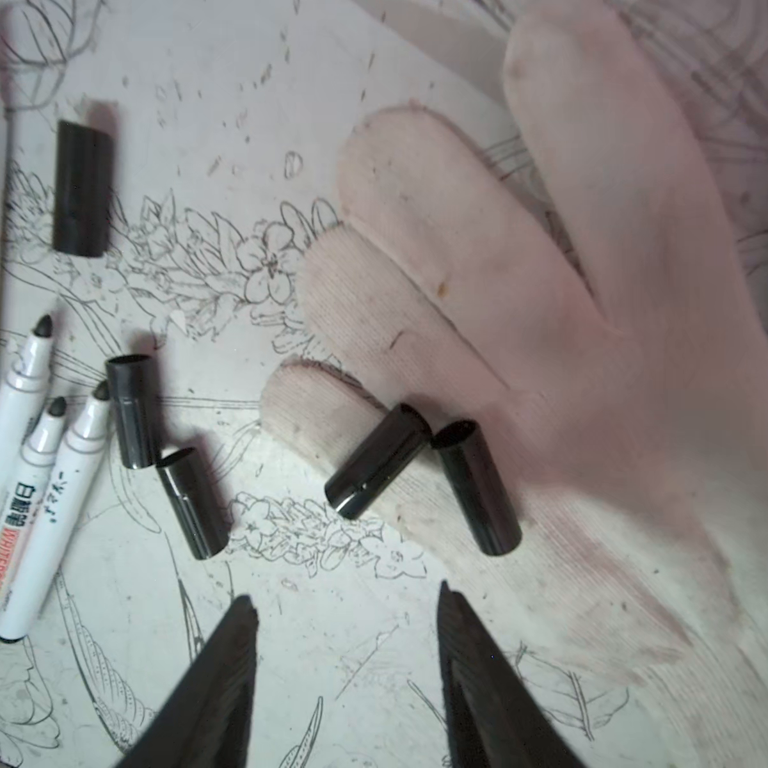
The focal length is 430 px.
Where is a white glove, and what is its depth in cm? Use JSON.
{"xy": [726, 505], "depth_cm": 11.4}
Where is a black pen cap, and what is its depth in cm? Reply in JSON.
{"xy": [184, 470], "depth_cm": 14.0}
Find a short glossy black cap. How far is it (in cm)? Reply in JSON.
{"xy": [397, 438], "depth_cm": 11.8}
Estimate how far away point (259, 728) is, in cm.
17.8
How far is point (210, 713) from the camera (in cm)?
6.5
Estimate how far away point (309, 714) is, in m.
0.170
